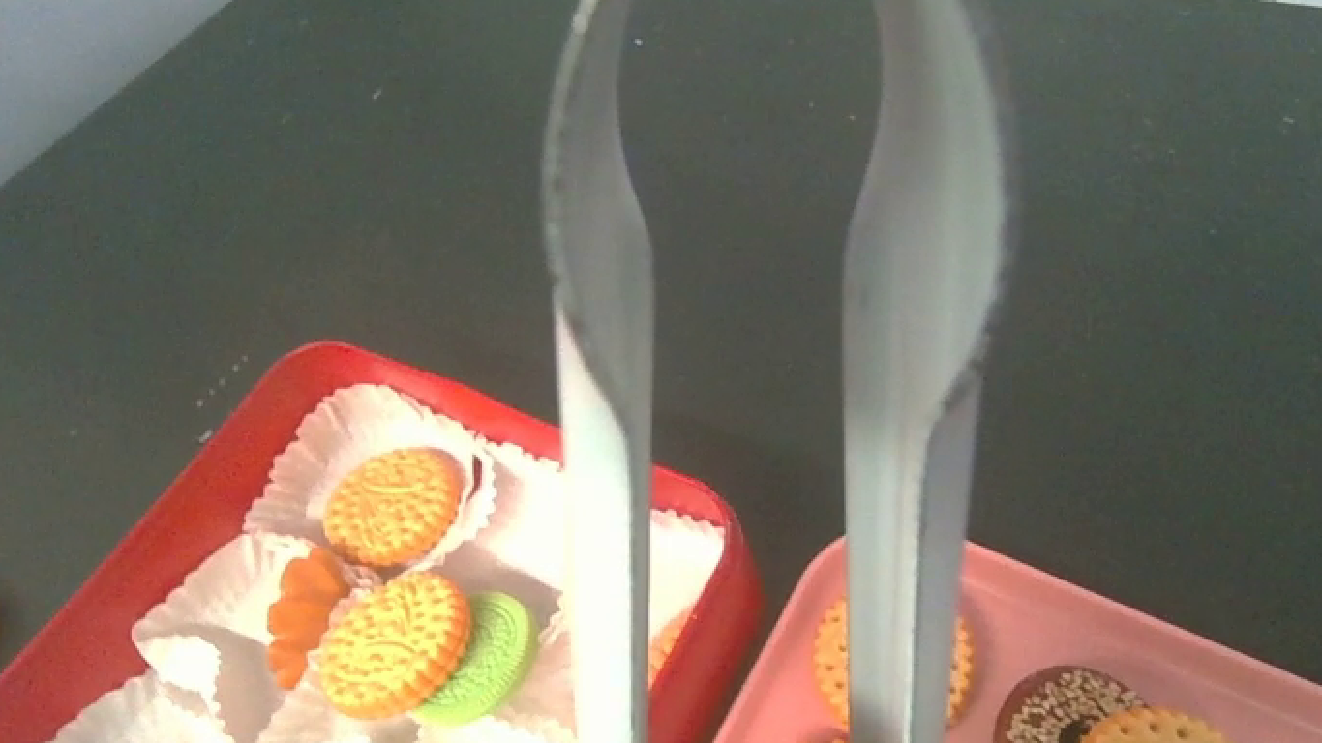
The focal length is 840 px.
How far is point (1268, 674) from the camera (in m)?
0.227
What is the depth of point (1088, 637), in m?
0.248
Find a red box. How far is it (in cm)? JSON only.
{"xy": [80, 660], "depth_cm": 25.7}
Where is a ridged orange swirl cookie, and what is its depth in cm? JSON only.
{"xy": [391, 649], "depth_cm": 25.1}
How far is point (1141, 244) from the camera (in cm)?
33.0
